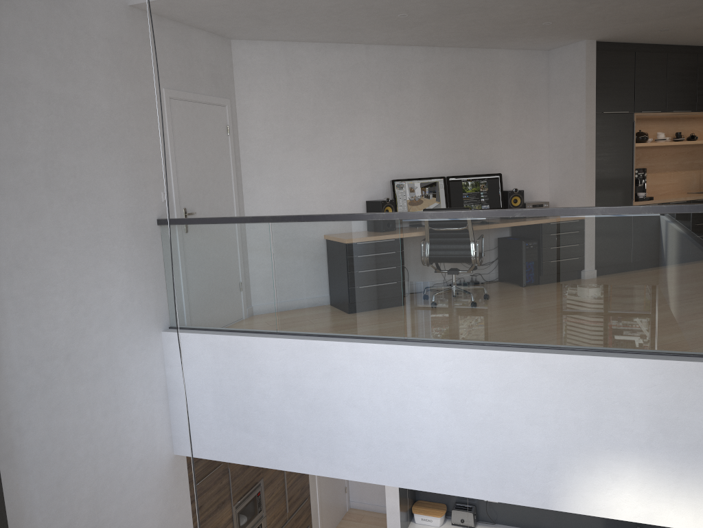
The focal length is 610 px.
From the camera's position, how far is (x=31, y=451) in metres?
3.78

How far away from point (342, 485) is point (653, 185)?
5.91m

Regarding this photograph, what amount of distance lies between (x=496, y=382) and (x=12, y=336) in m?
3.01

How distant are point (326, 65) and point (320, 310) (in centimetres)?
295

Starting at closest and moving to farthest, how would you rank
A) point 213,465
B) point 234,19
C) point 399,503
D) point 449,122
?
point 234,19, point 213,465, point 399,503, point 449,122

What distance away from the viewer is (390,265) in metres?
4.21

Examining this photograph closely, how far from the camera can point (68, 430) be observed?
159 inches

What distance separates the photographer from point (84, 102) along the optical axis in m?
4.16

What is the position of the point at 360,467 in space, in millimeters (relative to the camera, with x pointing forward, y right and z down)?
(4431, 62, 1481)

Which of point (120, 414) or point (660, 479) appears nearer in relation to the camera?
point (660, 479)

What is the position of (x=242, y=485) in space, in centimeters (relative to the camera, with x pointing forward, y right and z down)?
(606, -108, 220)

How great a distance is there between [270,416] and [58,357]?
156 centimetres

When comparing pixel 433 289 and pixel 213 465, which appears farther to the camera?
pixel 213 465

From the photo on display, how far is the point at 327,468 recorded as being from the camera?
179 inches

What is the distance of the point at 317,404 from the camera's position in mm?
4481

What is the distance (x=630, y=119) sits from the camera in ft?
23.5

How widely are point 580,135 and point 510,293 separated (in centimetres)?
382

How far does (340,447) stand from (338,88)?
12.0ft

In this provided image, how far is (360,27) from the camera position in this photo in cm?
563

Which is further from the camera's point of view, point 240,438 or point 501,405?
point 240,438

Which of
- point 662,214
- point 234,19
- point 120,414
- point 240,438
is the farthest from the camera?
point 234,19

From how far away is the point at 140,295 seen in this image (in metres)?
4.68

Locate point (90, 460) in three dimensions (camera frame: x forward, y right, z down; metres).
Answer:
(4.22, -1.81, 1.36)
